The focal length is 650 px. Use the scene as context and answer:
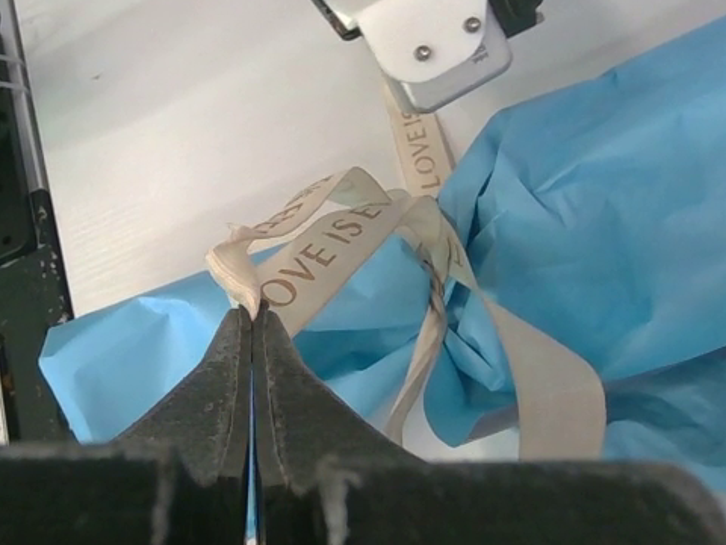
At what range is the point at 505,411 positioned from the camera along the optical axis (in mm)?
306

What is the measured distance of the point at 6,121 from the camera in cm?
40.3

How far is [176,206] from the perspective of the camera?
37.8 cm

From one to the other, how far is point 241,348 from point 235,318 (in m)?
0.020

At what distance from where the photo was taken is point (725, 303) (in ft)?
0.852

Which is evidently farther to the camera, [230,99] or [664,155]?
[230,99]

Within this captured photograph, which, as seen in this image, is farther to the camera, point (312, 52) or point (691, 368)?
point (312, 52)

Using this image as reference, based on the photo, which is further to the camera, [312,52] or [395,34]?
[312,52]

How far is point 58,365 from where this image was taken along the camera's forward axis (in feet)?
0.794

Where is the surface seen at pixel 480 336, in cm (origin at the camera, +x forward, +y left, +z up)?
(27.5, -4.6, -2.6)

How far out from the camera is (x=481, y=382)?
28.5 centimetres

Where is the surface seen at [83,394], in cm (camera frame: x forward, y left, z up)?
(24.4, 10.9, -4.8)

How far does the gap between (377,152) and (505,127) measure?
10.2 centimetres

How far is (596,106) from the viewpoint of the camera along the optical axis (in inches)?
11.70

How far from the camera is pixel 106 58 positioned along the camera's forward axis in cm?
42.5

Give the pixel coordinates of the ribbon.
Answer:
[341, 224]

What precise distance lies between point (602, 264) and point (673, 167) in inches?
1.72

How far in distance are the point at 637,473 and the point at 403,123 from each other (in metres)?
0.354
